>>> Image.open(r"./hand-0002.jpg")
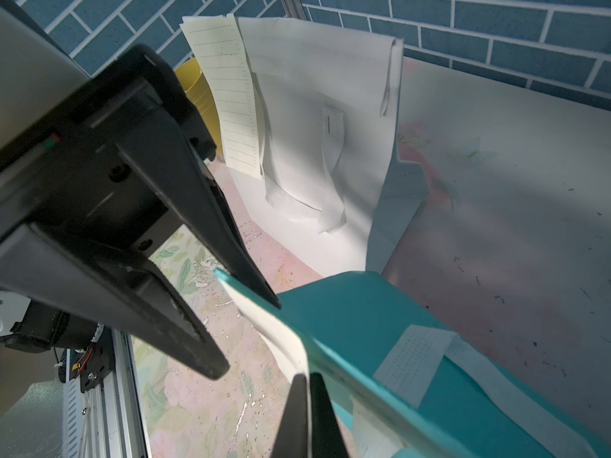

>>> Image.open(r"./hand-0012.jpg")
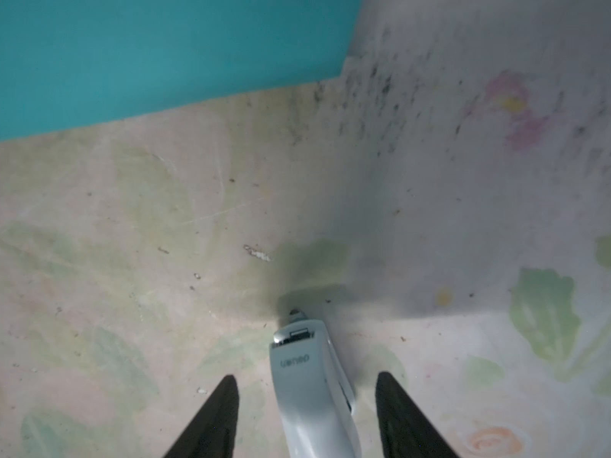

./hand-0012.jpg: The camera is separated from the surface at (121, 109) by 9 cm.
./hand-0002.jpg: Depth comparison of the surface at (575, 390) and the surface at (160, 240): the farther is the surface at (575, 390).
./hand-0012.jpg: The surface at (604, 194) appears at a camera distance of 10 cm.
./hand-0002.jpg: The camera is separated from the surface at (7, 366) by 57 cm.
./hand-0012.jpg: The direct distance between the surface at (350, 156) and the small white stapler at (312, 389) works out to 8 cm.
